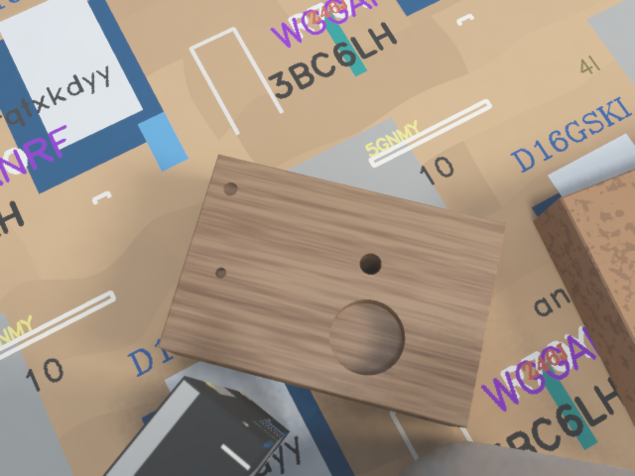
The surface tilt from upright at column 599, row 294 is 0 degrees.
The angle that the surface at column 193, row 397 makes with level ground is 1 degree.
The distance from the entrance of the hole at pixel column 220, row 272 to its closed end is 0.6 cm.
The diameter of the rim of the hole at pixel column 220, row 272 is 0.4 cm.
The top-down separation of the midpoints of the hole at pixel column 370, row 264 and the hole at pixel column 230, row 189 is 6.4 cm.
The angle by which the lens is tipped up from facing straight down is 15 degrees.
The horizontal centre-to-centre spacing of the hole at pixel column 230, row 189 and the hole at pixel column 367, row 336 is 8.1 cm.
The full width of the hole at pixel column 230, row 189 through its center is 0.6 cm.
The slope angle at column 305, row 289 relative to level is 0 degrees.
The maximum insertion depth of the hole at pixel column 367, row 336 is 0.9 cm.
